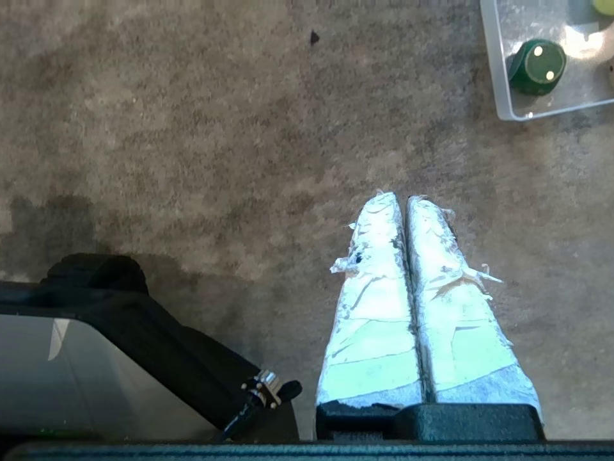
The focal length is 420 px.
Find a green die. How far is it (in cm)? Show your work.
Pixel: (536, 66)
Edge pixels: (513, 58), (560, 77)
Size in the image = sqrt((560 - 513)^2 + (77 - 58)^2) = 51 px
Real size: about 5.8 cm
Distance from the camera = focal length * real size / size in the image = 420 * 5.8 / 51 = 47.8 cm
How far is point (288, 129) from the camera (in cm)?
53.1
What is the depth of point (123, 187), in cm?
54.4
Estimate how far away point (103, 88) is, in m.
0.529
